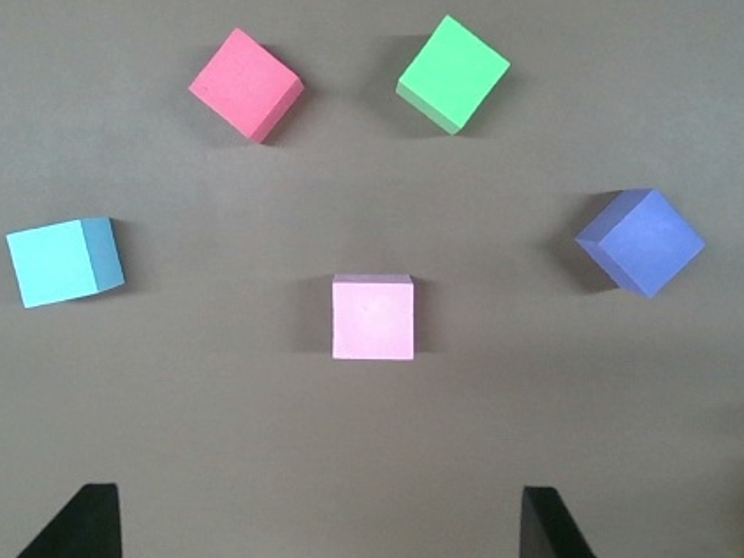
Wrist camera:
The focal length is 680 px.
If we keep only the pixel columns to the right of the purple block located at (641, 238)'s center, is the green block located at (452, 74)'s center kept? no
If I drag the pink block located at (245, 83) straight away from the purple block located at (641, 238), which way does it move in the image, left or right? left
Is the gripper's left side, from the camera's view, the side facing the pink block located at (245, 83)? yes
